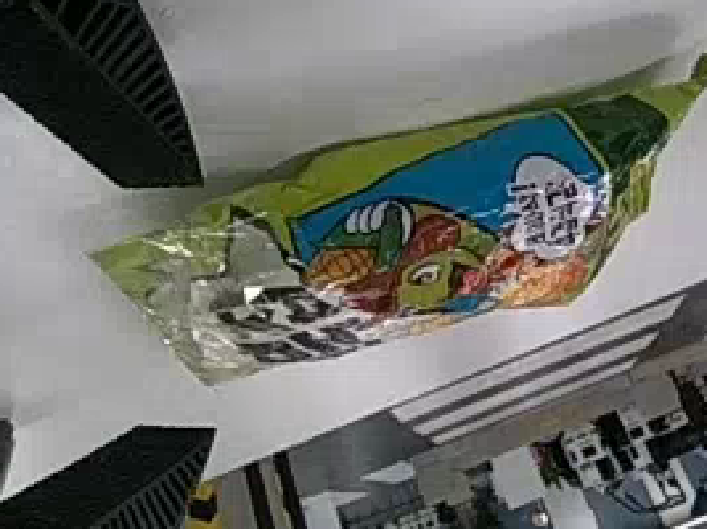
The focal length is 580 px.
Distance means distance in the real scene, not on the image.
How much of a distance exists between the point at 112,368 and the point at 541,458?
9.601 m

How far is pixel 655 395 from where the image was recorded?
5968 millimetres

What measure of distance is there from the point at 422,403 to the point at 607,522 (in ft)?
38.641

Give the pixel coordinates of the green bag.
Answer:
[443,236]

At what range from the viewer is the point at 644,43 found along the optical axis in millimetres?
223

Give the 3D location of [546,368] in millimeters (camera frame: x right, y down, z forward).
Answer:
(1561, 846, 4471)

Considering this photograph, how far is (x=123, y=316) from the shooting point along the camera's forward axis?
29.6cm

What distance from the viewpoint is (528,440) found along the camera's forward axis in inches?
279.55

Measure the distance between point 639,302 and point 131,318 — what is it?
1.559 ft

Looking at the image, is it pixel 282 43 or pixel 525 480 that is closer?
pixel 282 43

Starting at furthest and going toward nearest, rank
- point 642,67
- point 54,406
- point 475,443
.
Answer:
point 475,443 > point 54,406 > point 642,67

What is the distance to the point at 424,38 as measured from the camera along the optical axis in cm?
19.4

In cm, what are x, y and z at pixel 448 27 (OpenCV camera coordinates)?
(3.2, -7.9, 19.2)

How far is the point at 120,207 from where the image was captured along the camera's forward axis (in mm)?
226

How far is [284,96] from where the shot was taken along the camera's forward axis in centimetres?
20.1

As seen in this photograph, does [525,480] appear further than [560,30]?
Yes

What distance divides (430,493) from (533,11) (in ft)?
22.110

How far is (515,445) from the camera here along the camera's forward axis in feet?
23.196
